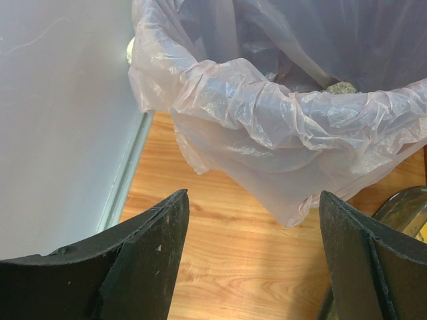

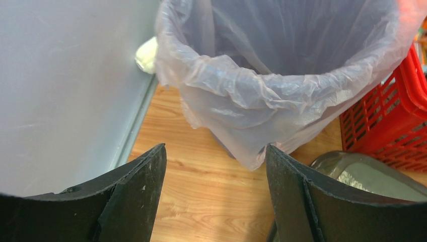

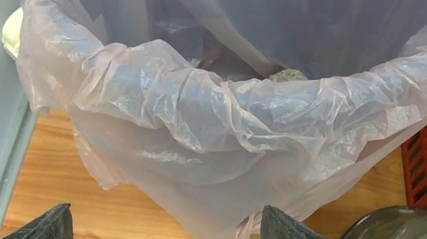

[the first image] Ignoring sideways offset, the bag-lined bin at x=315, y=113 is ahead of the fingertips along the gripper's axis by 23 mm.
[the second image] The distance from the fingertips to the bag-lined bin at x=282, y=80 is 76 mm.
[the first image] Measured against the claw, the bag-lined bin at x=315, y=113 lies right.
